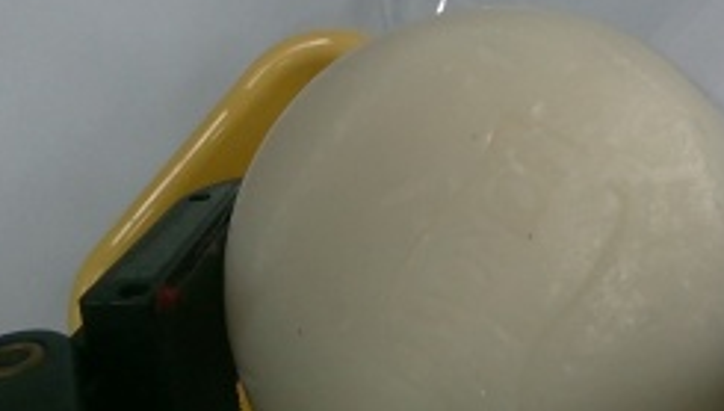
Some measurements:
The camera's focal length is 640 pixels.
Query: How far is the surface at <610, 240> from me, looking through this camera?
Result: 6.5 centimetres
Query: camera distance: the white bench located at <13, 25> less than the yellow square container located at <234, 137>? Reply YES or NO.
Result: NO
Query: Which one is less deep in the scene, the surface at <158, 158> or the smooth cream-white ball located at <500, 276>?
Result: The smooth cream-white ball located at <500, 276>
